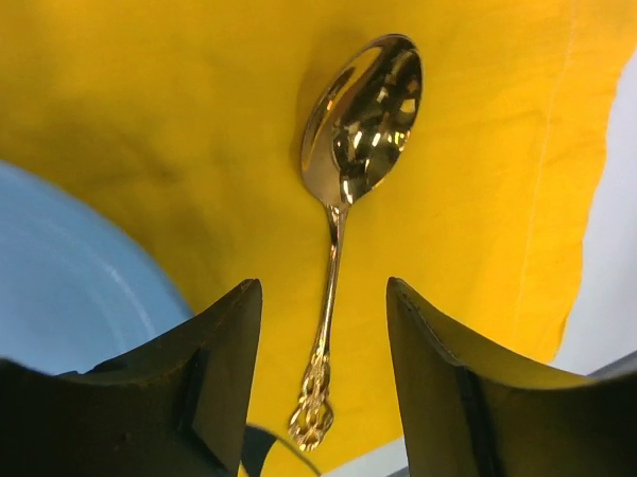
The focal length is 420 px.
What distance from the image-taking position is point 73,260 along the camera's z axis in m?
0.129

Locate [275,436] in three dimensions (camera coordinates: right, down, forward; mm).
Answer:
(-22, 104, 217)

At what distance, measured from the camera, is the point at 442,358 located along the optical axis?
7.9cm

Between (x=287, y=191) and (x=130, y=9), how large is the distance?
0.076 meters

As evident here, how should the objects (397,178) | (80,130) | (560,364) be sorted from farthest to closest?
(560,364) → (397,178) → (80,130)

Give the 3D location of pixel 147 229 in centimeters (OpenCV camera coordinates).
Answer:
(-6.0, -0.3, 14.4)

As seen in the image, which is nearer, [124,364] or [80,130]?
[124,364]

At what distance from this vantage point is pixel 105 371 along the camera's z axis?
0.229 ft

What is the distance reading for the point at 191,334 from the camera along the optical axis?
9.4 cm

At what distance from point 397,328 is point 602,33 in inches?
6.65

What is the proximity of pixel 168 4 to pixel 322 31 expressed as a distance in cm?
4.9

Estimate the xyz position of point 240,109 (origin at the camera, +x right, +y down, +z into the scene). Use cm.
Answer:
(-2.6, -4.3, 13.9)

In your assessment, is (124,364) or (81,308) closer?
(124,364)

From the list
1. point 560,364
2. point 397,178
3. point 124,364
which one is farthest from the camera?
point 560,364

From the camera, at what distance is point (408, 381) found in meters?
0.109

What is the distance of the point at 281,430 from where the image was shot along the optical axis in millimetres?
217

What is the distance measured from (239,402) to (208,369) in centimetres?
3.4

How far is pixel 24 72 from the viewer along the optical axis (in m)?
0.113

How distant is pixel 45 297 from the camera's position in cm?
13.6

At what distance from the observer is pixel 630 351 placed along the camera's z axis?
34.8cm

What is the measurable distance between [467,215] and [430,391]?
13.1cm

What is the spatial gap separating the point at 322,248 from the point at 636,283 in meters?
0.263

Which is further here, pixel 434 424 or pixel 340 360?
pixel 340 360
